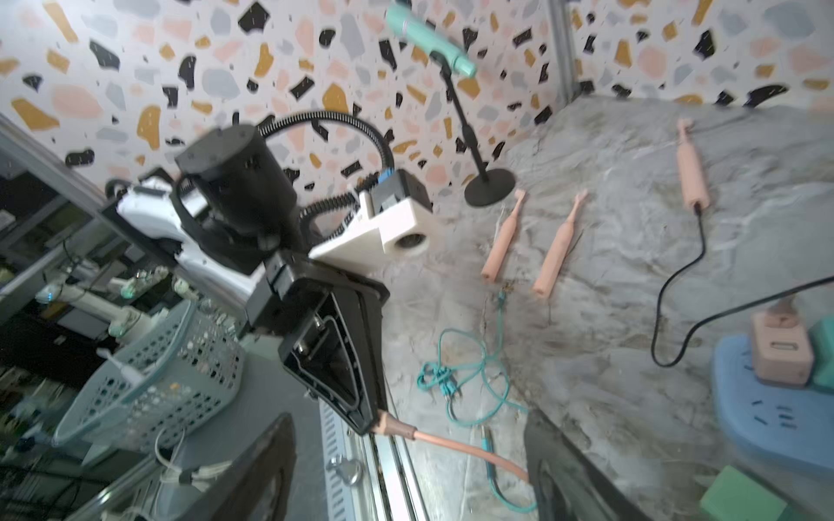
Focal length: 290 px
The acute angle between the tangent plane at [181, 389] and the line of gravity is 3°.
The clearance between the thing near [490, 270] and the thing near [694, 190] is 23 centimeters.
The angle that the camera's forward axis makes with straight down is 53°.
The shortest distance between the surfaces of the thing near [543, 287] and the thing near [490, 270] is 7 centimeters.
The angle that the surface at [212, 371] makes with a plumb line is 5°.
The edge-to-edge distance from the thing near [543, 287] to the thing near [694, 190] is 12 centimeters.
